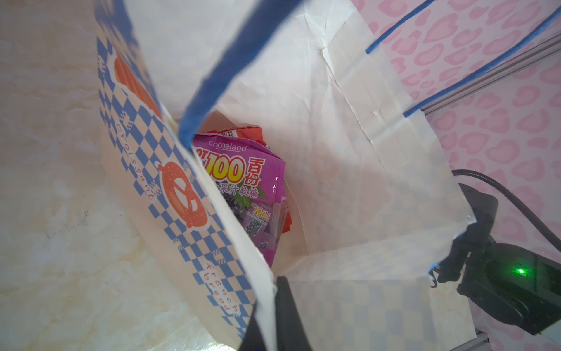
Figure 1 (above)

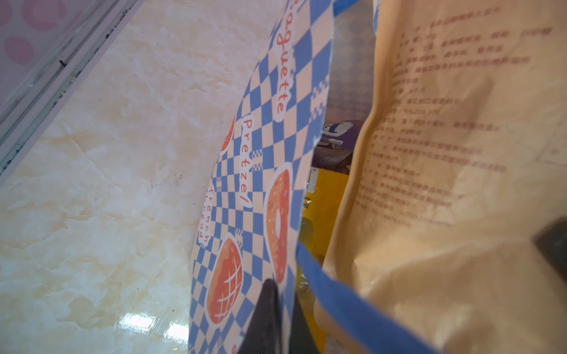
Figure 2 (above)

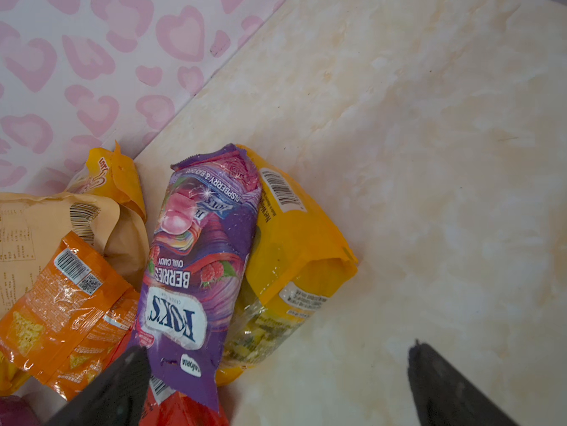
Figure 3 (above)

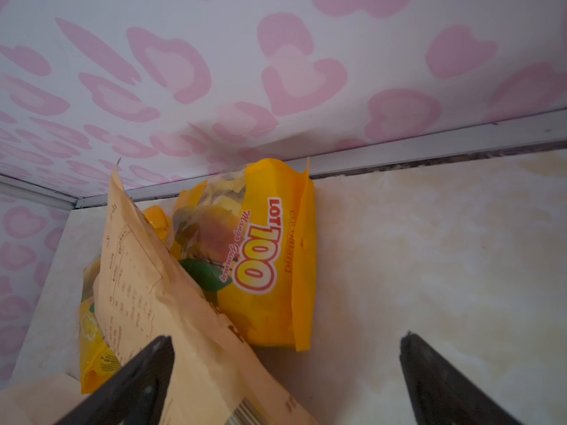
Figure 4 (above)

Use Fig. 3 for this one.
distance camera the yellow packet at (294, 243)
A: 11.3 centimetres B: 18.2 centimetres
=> B
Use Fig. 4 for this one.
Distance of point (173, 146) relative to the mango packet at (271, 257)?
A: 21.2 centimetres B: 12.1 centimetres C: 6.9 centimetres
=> A
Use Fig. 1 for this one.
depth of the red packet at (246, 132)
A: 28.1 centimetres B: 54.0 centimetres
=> A
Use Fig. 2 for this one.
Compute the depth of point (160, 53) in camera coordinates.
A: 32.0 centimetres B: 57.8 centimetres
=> A
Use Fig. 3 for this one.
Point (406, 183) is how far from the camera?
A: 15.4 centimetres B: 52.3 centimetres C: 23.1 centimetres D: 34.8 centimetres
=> C
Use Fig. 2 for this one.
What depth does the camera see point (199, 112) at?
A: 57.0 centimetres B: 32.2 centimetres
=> B
